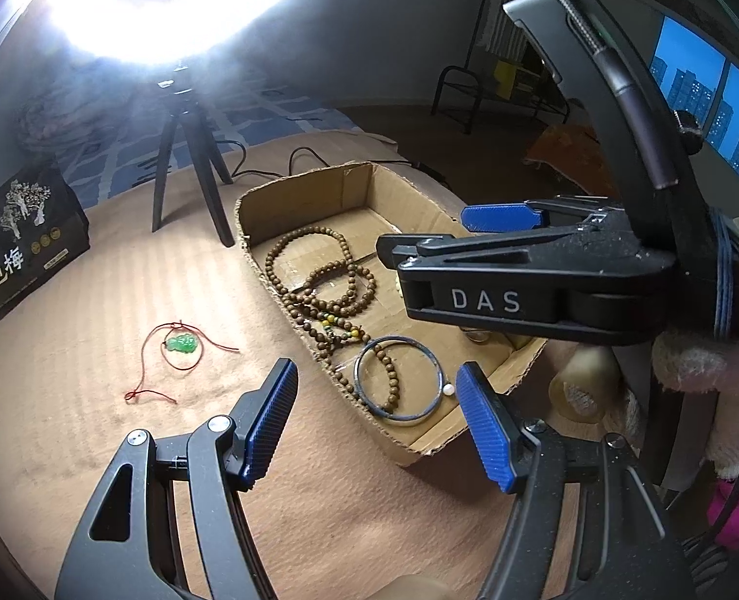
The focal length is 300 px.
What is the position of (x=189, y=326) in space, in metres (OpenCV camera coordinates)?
(-0.161, 0.025, 0.233)

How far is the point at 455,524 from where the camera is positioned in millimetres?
165

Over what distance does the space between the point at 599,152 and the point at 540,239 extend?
5.350ft

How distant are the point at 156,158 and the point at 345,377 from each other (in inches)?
22.38

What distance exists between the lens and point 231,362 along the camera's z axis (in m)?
0.22

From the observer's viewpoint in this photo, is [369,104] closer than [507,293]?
No

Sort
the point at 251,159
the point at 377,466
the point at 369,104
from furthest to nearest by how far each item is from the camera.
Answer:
the point at 369,104
the point at 251,159
the point at 377,466

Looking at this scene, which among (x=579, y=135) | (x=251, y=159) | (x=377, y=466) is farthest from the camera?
(x=579, y=135)

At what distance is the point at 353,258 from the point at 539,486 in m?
0.26

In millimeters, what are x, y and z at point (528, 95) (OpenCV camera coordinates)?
(1158, -1476, 1562)

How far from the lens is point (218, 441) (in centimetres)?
6.9

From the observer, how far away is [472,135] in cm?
149.1

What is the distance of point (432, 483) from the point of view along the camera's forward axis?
184 mm

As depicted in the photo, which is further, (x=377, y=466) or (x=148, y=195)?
(x=148, y=195)

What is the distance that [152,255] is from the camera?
10.87 inches

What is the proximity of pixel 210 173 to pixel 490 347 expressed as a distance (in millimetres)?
329

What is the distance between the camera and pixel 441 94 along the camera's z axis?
5.277ft

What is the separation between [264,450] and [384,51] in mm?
1965

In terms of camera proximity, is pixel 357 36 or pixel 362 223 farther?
pixel 357 36

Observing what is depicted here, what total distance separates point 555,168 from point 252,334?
5.218 feet

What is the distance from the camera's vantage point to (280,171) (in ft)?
1.29

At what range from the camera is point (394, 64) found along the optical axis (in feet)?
4.67

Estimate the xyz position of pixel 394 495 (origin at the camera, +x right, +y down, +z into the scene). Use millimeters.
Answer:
(17, 138, 176)
